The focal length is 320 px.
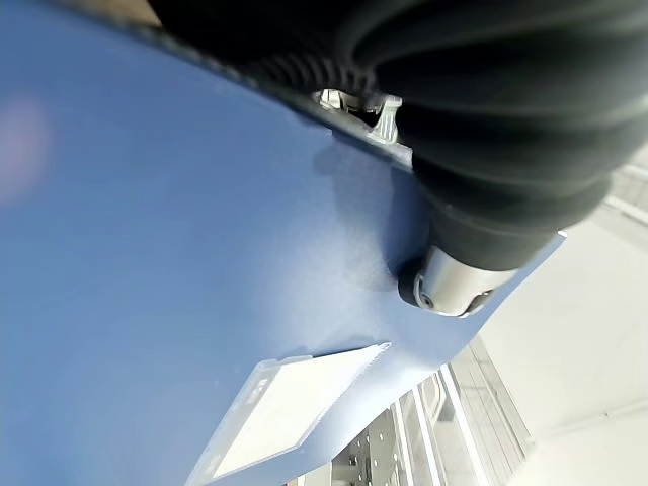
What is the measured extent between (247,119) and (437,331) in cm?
15.0

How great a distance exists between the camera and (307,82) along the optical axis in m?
0.069

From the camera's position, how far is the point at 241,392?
0.130 m

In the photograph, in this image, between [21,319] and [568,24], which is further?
[21,319]

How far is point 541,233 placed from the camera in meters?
0.066

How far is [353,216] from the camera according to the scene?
92mm

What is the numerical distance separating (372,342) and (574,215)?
4.16 inches

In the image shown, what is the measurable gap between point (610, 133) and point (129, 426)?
0.506ft

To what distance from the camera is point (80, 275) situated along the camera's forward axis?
0.070 metres

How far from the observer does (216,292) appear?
0.089m

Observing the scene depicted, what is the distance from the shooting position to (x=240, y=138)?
6.5cm

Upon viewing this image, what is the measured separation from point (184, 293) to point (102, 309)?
1.9 cm

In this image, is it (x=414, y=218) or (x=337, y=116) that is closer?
(x=337, y=116)

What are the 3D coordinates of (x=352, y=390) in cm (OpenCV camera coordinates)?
(1.2, 7.5, 18.1)

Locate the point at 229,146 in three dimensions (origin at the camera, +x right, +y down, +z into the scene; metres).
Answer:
(-0.021, -0.023, 0.065)

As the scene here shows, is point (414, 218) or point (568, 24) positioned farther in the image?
point (414, 218)

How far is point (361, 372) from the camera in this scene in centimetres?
17.0

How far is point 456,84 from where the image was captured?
0.162 feet

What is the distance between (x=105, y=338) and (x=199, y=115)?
0.064 metres

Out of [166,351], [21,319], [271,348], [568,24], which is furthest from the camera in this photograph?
[271,348]

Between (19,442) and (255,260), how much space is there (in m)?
0.095

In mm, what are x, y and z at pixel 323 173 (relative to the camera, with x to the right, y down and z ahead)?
(-2, -22, 78)

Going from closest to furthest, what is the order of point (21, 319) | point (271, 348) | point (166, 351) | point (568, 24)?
point (568, 24), point (21, 319), point (166, 351), point (271, 348)
